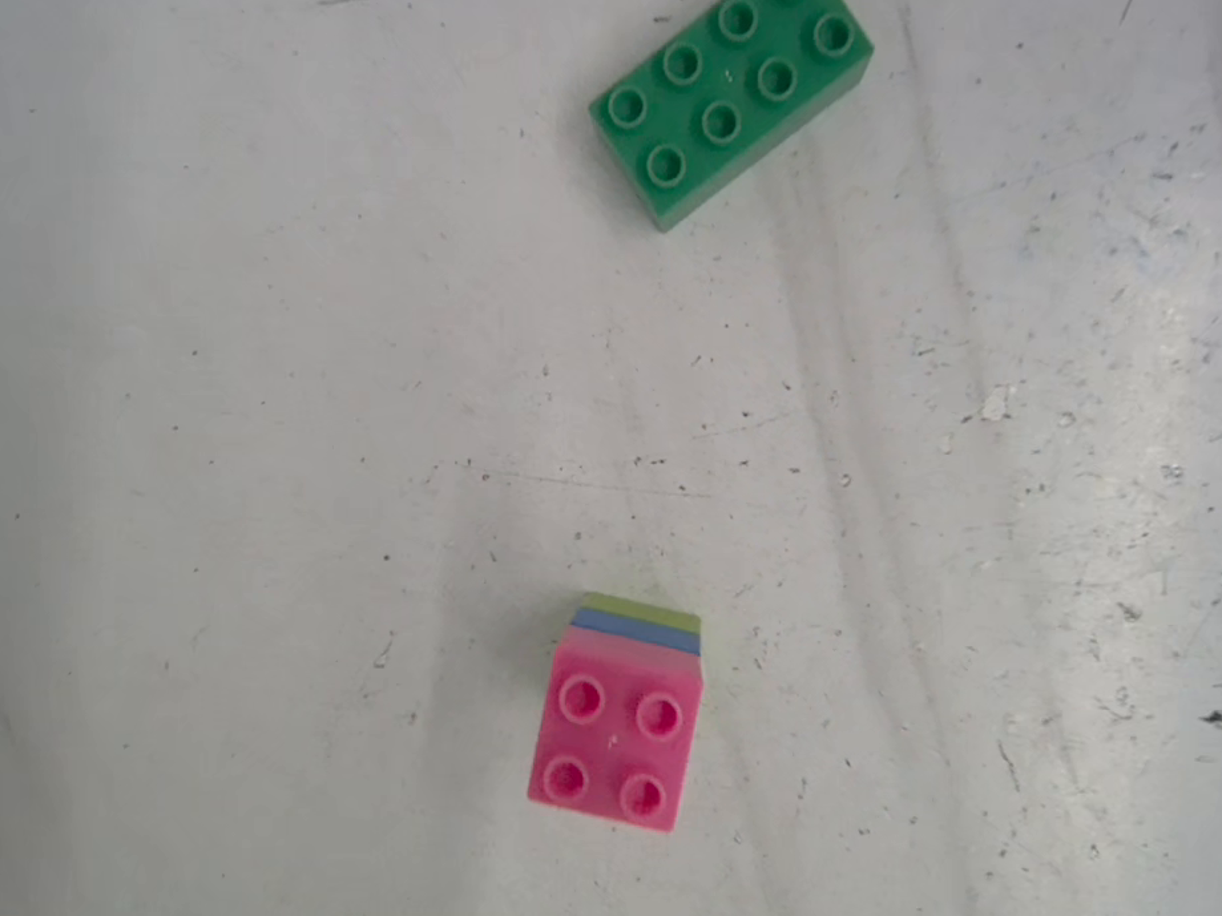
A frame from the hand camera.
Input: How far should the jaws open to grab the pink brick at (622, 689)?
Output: I'd say 3.0 centimeters.
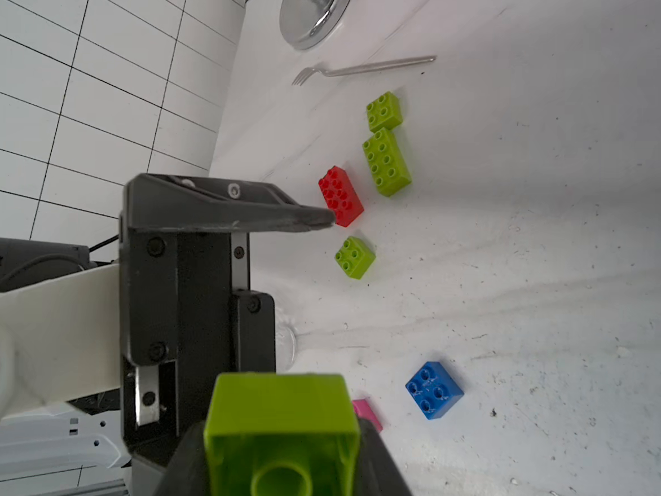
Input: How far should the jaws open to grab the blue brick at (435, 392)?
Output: I'd say 3.6 centimeters.
